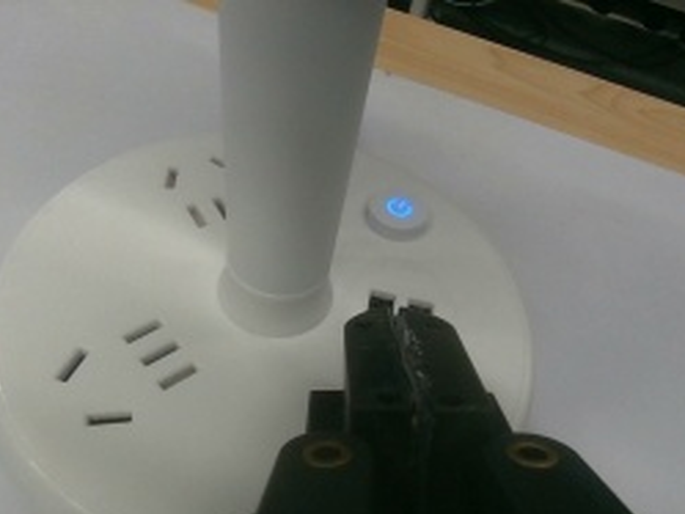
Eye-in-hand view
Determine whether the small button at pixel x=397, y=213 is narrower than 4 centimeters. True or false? True
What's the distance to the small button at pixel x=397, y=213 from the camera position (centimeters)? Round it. Looking through the camera, the small button at pixel x=397, y=213 is about 15 centimeters away.
